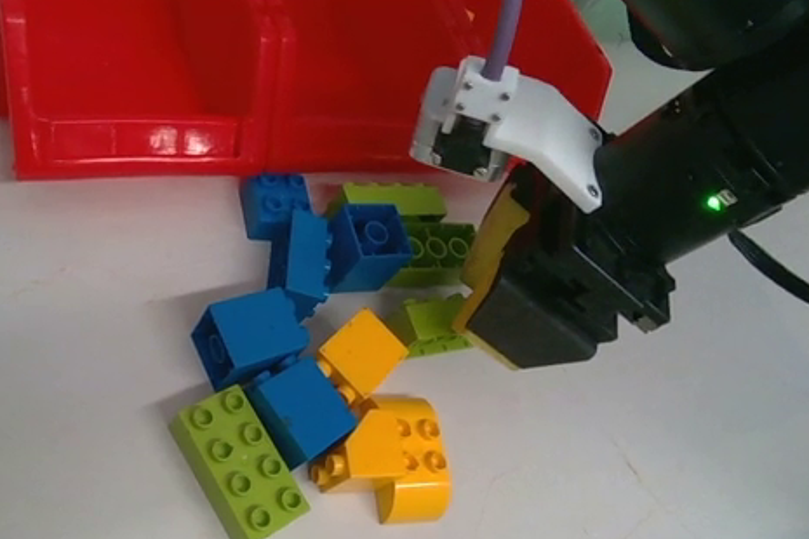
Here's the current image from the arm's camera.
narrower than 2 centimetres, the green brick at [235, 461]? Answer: No.
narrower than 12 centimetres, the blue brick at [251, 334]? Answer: Yes.
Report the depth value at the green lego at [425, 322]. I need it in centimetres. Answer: The green lego at [425, 322] sits about 36.0 centimetres away.
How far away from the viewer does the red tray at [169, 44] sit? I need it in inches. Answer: The camera is 15.2 inches from the red tray at [169, 44].
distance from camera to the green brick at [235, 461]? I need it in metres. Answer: Depth: 0.287 metres.
